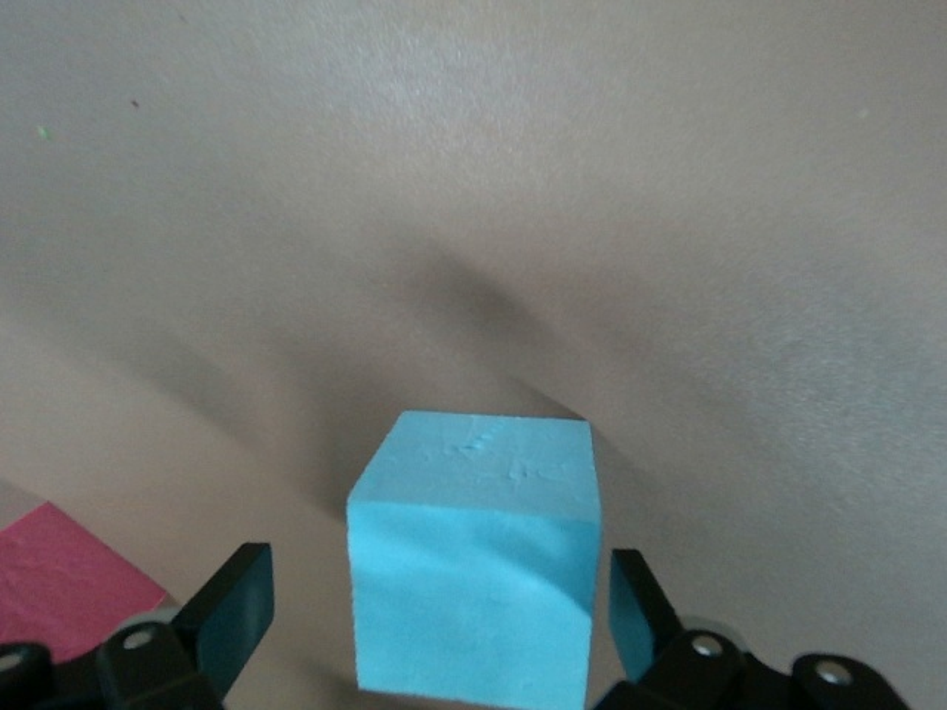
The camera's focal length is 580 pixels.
Which way must you shift to be aligned with the pink block seen at (70, 587): left or right?
I'm going with left.
Would a 0.02 meters advance of the TCP along its approach vector fall short of the pink block seen at (70, 587)? (Y/N)
Y
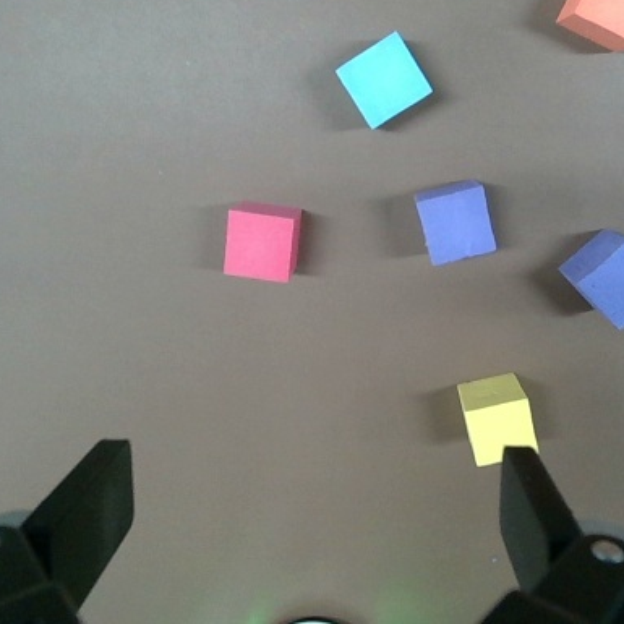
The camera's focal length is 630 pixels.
Which way must you shift to be aligned with the light blue block seen at (454, 211): left or right?
I'm going with right.
Would a 0.7 meters advance of the TCP along its approach vector fall short of the light blue block seen at (454, 211)? (Y/N)
N
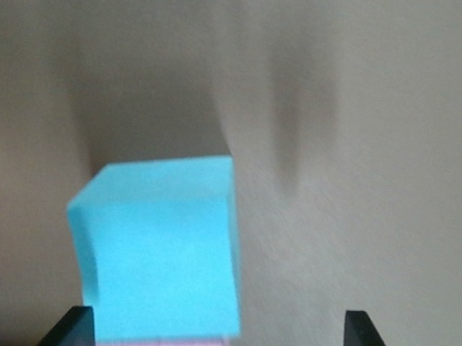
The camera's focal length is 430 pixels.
Which way must you shift to be aligned with the light blue block seen at (151, 222): left or right?
I'm going with left.
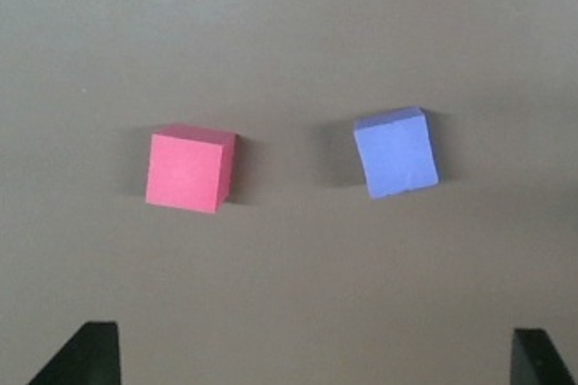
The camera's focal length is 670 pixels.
Which way must you shift to be aligned with the pink block seen at (190, 157): left or right?
I'm going with left.
